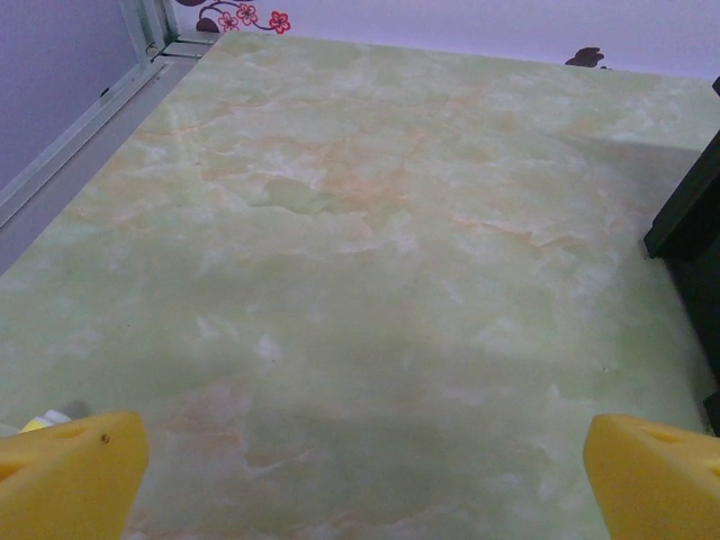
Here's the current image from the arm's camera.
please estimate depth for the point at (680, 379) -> ~18.0 cm
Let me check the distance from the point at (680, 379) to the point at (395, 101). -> ~24.2 cm
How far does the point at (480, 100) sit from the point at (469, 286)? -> ~18.0 cm
